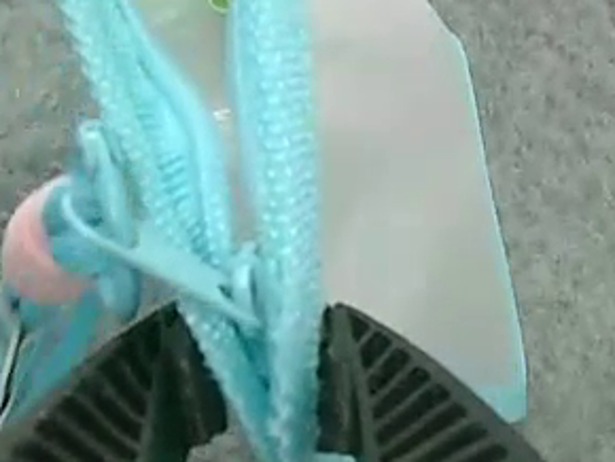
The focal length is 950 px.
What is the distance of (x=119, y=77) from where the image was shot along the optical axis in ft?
0.38

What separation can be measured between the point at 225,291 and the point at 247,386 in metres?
0.01

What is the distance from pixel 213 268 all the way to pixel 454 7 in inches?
10.03

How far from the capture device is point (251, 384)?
0.356 feet

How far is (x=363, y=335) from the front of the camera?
11.8cm

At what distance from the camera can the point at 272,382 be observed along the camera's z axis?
0.11 m

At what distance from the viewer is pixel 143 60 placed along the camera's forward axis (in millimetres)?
117

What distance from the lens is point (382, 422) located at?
103mm

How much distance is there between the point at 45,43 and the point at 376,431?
0.675ft

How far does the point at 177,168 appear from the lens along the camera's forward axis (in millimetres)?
112

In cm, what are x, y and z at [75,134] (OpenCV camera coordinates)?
(-6.5, -2.7, 26.8)

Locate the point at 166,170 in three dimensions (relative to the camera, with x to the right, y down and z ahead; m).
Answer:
(-0.016, -0.007, 0.112)

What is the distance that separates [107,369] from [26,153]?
16.7 cm

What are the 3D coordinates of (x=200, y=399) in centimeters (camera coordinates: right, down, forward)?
(-1.2, 1.9, 11.2)

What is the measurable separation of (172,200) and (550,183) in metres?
0.24

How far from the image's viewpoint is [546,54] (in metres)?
0.35

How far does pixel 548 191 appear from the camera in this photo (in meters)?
0.33

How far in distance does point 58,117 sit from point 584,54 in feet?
0.66
